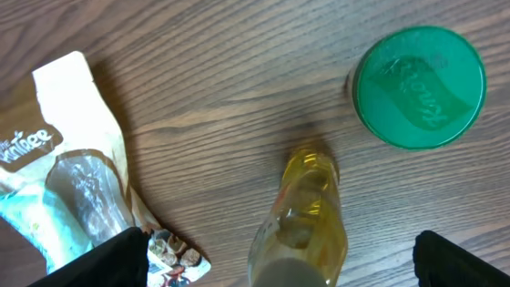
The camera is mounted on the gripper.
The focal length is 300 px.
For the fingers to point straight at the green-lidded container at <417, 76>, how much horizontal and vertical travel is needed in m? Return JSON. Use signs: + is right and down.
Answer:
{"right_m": 0.067, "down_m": -0.036}
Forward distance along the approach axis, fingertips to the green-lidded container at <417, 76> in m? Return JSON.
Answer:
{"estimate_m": 0.081}
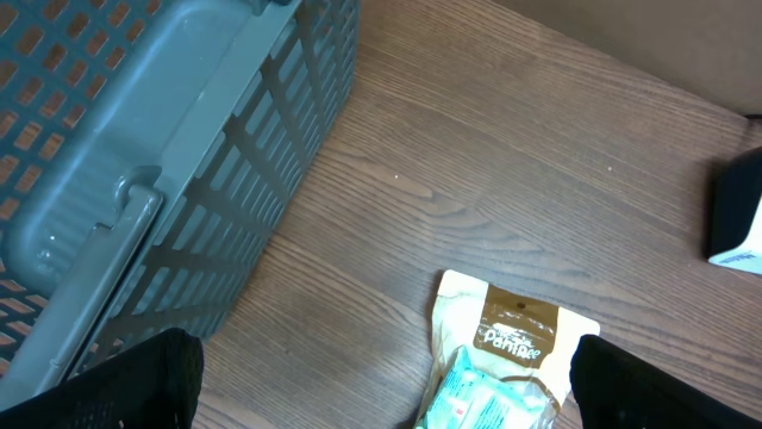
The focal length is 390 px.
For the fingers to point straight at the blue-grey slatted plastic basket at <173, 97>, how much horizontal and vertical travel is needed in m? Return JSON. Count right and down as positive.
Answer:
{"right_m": -0.233, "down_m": -0.002}
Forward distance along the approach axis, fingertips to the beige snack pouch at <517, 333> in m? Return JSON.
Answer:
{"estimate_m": 0.201}
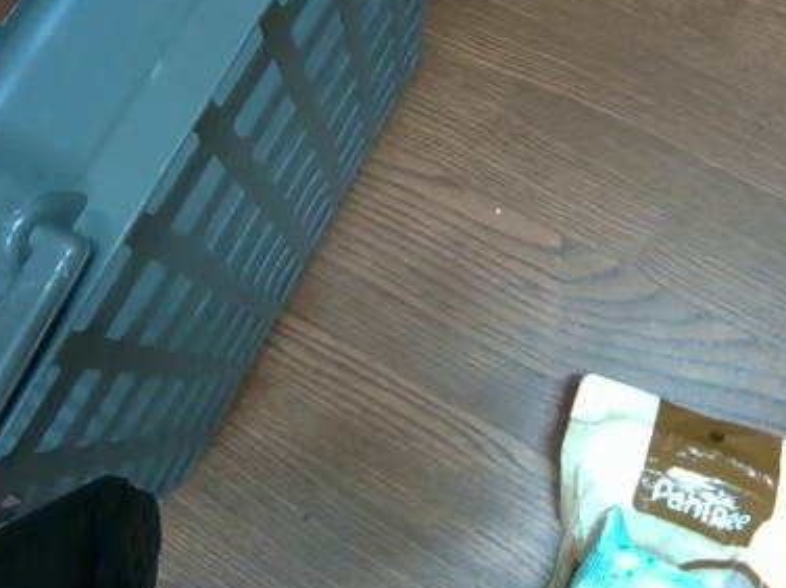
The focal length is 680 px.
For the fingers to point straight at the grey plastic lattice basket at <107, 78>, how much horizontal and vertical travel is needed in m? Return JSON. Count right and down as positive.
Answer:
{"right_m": -0.228, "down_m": 0.000}
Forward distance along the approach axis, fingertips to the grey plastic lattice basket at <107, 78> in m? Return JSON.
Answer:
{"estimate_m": 0.360}
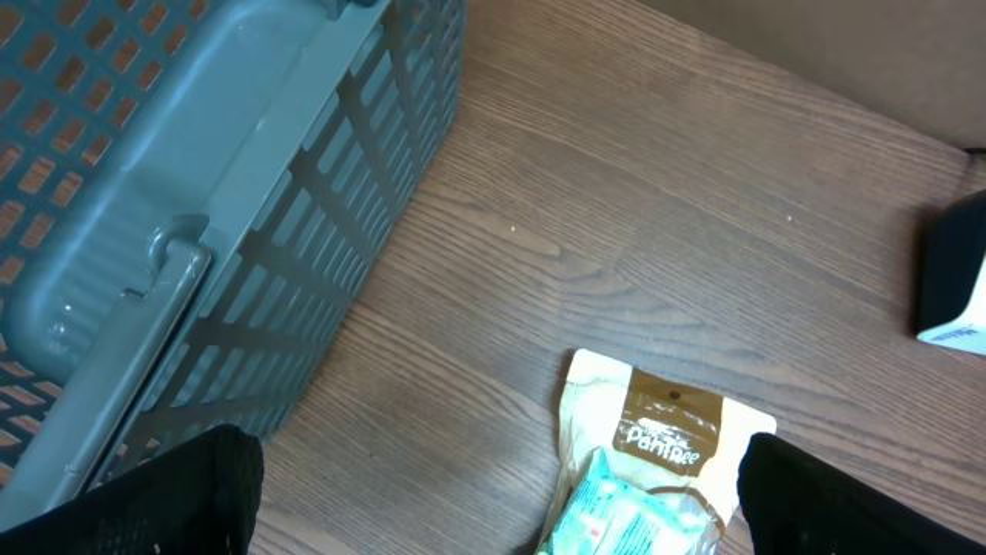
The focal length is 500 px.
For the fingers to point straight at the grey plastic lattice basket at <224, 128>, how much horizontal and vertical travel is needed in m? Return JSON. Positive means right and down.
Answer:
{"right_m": -0.228, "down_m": -0.001}
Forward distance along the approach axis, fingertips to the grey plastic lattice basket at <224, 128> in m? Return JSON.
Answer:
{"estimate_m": 0.361}
